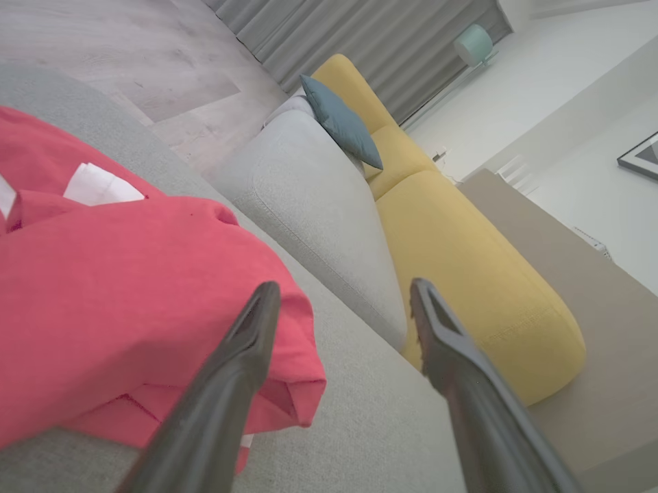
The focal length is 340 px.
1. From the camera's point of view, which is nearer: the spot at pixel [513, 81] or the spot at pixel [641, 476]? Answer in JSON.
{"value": "spot at pixel [641, 476]"}
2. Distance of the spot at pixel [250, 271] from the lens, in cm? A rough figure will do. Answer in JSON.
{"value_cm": 21}
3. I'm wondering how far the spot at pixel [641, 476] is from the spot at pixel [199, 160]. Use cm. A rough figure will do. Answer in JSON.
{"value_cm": 158}
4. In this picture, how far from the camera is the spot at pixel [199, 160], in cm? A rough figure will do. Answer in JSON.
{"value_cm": 125}
